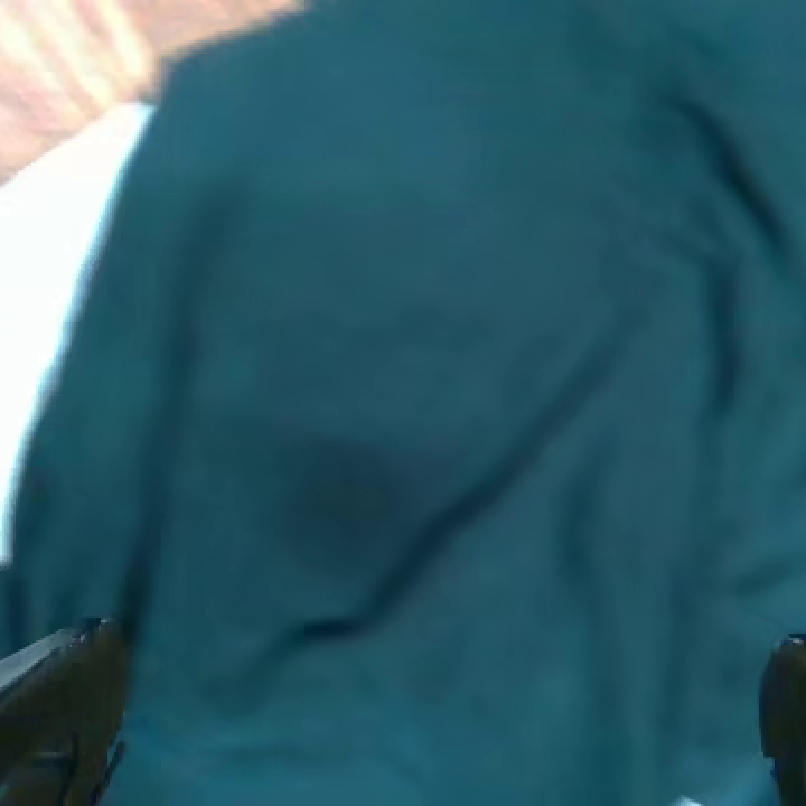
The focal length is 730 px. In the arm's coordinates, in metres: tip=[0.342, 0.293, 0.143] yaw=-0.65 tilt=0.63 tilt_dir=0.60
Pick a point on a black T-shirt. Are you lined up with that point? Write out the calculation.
Black T-shirt: pixel (484, 451)
Going straight down, the gripper lands at: (352, 573)
Error right in the image ≈ 0.038 m
Error up in the image ≈ 0.035 m
Image right, in the arm's axes = (cos(yaw), sin(yaw)) = (cos(-0.65), sin(-0.65)) = (0.796, -0.605)
Image up, in the arm's axes = (-sin(yaw), cos(yaw)) = (0.605, 0.796)
Move = error right · image right + error up · image up = 0.038 · (0.796, -0.605) + 0.035 · (0.605, 0.796) = (0.051, 0.005) m
New position = tip + move = (0.342, 0.293) + (0.051, 0.005) = (0.393, 0.298) m
Length of the move = √(0.051² + 0.005²) = 0.051 m
Lined up (within 0.02 m)? 0.051 ≥ 0.02, so no
